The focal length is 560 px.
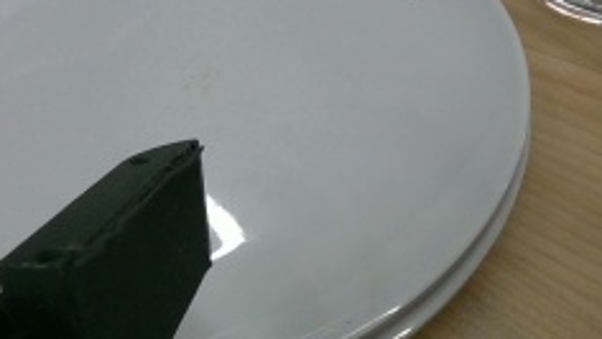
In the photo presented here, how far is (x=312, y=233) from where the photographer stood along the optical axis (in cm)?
14.6

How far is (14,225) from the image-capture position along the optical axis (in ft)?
0.51

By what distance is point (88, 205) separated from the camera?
0.247 ft

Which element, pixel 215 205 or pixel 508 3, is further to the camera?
pixel 508 3

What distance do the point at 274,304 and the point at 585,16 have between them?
159 mm

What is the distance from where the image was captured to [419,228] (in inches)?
5.25

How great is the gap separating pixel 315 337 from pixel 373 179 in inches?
2.11

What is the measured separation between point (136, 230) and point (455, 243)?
7.1 centimetres

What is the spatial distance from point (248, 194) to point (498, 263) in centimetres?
7.0

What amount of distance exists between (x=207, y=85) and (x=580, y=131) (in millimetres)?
121

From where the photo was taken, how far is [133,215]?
2.91 inches

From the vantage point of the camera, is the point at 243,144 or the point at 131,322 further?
the point at 243,144

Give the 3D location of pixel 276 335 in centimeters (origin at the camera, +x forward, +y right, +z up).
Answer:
(12.9, -0.5, -3.7)

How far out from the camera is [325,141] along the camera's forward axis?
16.3 centimetres

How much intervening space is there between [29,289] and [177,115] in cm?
11.6

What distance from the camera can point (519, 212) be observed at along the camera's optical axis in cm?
15.1

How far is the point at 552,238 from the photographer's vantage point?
0.14 meters

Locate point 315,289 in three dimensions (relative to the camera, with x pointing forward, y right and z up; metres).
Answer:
(0.136, 0.004, -0.028)

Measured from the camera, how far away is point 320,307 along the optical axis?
131 millimetres

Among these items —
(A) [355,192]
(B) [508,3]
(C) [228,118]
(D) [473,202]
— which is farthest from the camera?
(B) [508,3]

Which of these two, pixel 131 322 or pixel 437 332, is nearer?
pixel 131 322

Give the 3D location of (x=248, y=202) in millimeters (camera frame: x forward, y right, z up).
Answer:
(154, -13, -9)

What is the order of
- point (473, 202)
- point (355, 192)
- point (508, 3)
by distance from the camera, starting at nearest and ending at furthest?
point (473, 202), point (355, 192), point (508, 3)
